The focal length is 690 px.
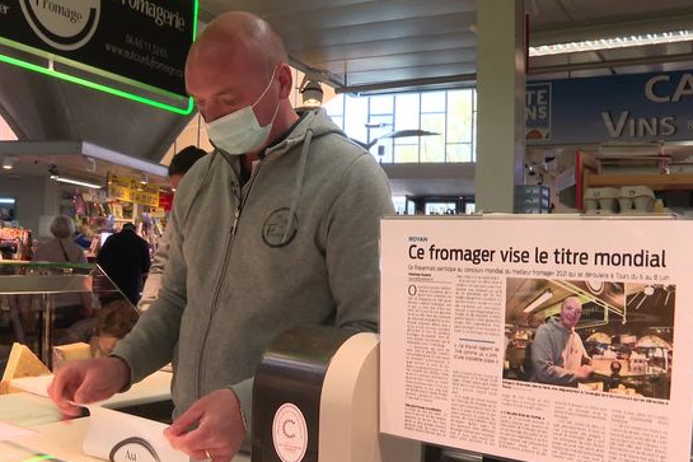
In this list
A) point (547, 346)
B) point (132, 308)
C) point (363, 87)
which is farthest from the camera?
point (363, 87)

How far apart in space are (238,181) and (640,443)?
975 millimetres

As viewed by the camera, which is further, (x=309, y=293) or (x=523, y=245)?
(x=309, y=293)

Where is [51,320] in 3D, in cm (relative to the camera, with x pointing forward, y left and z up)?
(201, 87, -26)

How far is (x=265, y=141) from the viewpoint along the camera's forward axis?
146 centimetres

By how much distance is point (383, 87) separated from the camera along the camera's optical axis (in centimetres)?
826

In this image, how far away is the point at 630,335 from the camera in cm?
64

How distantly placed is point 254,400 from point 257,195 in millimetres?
594

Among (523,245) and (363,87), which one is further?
(363,87)

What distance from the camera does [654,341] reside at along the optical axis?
25.0 inches

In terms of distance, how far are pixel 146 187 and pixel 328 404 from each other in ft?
30.7

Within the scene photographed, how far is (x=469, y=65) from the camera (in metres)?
7.47

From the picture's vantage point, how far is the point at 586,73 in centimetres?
831

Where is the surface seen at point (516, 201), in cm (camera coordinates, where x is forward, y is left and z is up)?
(453, -112, 19)

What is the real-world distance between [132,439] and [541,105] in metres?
7.15

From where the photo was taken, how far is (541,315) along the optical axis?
68 cm

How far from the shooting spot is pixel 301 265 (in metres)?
1.28

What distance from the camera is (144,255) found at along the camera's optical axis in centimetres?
576

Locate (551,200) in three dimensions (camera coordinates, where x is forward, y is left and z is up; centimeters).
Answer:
(544, -161, 24)

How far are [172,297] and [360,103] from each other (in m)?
18.6

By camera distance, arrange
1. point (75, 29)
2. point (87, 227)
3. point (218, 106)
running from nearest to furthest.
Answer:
point (218, 106) < point (75, 29) < point (87, 227)

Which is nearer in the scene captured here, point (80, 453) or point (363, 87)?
point (80, 453)

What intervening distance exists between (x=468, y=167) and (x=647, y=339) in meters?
14.1
